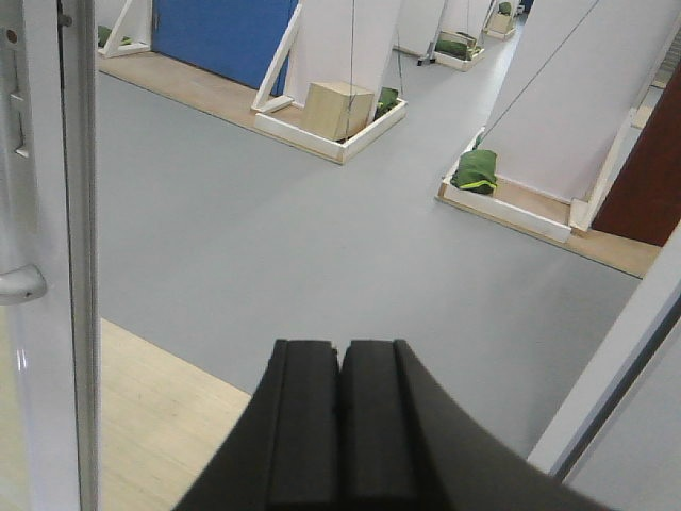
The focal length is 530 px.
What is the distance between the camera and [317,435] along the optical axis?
0.081 m

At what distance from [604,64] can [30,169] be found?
2785mm

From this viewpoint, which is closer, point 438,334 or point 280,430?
point 280,430

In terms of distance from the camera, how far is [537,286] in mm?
2126

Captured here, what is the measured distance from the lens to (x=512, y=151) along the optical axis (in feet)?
9.523

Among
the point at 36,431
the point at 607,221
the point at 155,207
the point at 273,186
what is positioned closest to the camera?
the point at 36,431

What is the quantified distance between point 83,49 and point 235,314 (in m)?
1.317

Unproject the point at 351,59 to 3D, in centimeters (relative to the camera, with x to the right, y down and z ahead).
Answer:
(7.0, -102.6, 299.6)

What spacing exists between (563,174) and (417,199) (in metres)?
0.896

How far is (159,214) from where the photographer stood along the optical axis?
1979 millimetres

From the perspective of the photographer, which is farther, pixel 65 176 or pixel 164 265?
pixel 164 265

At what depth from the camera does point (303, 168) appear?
259.6 cm

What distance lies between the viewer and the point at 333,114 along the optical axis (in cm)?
272.2

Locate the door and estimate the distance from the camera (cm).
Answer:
(42,192), 37.8 cm

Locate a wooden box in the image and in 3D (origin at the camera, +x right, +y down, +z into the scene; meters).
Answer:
[337,109], at (-0.008, -0.669, 2.702)

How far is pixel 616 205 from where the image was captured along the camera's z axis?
2.626 m

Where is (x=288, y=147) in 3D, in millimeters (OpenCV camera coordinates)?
(-268, -486, 2782)

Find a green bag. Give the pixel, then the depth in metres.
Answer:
[476,169], 2.572 metres

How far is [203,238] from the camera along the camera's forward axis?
1899 mm

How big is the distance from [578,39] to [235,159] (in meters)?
1.760
